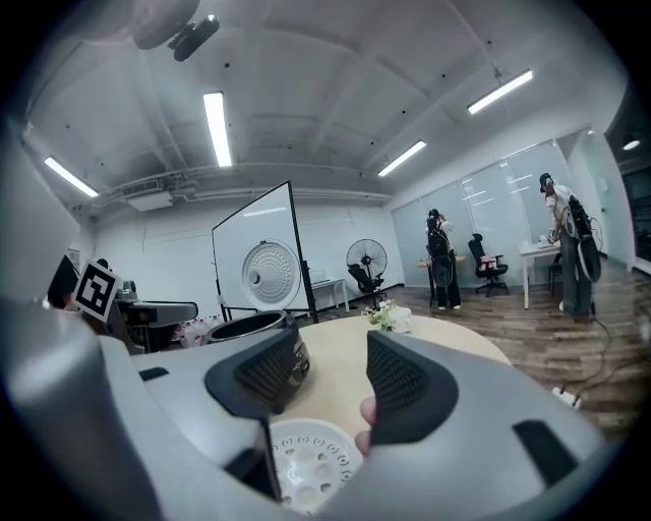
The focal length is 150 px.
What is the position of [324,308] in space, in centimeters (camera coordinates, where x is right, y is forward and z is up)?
(-14.4, 345.5, -120.7)

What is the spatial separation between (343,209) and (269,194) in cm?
318.3

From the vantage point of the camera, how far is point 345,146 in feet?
10.403

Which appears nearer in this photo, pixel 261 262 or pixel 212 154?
pixel 261 262

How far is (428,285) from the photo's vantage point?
11.804ft

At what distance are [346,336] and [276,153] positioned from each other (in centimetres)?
378.0

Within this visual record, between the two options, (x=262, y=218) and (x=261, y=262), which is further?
(x=262, y=218)

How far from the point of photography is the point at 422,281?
376.6 centimetres

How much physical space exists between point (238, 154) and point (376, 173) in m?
3.116

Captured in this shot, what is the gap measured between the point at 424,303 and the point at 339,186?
11.006 feet

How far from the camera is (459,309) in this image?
6.285 ft

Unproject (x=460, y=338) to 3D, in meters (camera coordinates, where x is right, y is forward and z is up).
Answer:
(0.454, 0.406, -0.287)

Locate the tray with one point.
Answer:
(304,463)

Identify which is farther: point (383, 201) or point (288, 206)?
point (383, 201)

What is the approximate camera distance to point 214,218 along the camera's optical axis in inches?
109.07

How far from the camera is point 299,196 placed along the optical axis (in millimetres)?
3318

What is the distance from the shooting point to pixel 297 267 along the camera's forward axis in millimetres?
502

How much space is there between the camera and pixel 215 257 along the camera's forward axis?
4.739ft
